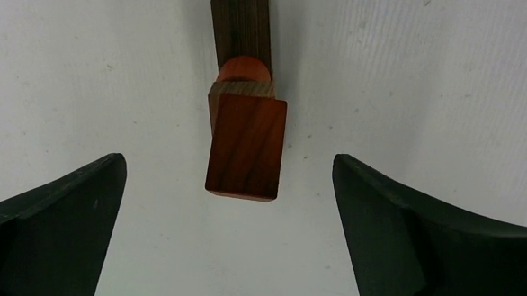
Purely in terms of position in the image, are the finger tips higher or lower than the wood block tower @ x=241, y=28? lower
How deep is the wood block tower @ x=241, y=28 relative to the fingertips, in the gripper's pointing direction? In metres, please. 0.080 m
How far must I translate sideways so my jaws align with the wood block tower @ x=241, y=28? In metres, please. right: 0.007 m
